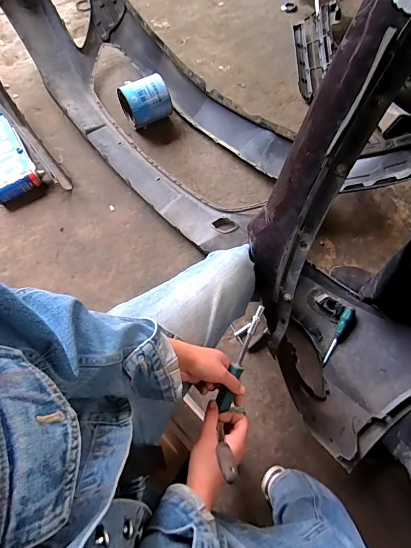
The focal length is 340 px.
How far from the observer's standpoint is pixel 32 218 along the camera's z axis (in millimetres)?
1162

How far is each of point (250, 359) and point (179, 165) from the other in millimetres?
718

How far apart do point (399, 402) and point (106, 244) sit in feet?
3.161

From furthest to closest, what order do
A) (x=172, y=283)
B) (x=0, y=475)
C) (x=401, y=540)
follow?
(x=401, y=540)
(x=172, y=283)
(x=0, y=475)

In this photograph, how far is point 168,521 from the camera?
1.359 feet

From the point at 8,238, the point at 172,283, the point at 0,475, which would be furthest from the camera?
the point at 8,238

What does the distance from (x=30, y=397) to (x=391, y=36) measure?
0.570 m

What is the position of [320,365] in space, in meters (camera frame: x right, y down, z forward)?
(0.334, 0.259, 1.032)

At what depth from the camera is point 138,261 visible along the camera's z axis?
113.2 cm

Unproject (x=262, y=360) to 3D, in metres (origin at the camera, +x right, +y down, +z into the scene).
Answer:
(0.169, 0.252, 1.049)

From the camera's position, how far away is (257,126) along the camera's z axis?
1197 millimetres

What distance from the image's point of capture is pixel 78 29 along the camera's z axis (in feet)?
4.738

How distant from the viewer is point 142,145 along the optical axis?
1.250m

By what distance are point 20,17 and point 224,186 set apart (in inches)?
40.18

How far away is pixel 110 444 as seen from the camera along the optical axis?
0.394 metres

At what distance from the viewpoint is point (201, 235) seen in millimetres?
1143

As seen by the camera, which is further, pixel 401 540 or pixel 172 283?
pixel 401 540

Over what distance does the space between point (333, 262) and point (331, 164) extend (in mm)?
644

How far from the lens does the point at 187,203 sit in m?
1.181

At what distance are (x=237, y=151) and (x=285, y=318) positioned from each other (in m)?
0.738

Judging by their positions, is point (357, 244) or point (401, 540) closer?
point (401, 540)

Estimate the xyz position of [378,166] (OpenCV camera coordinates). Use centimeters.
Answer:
(51.1, -32.0, 99.2)

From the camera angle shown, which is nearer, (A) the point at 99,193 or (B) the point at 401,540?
(B) the point at 401,540
